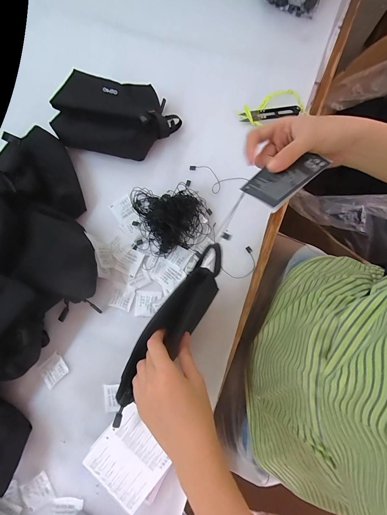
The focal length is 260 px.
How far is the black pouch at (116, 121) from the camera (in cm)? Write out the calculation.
Opposite edges: (50, 100), (180, 127)
True size ~ 22.9 cm
Size in pixels = sqrt((180 - 50)**2 + (127 - 100)**2) = 133 px
Depth = focal length * true size / size in pixels = 260 * 22.9 / 133 = 44.8 cm
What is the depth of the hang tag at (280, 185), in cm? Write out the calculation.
Opposite edges: (241, 190), (330, 163)
True size ~ 10.0 cm
Size in pixels = sqrt((330 - 241)**2 + (190 - 163)**2) = 93 px
Depth = focal length * true size / size in pixels = 260 * 10.0 / 93 = 28.0 cm
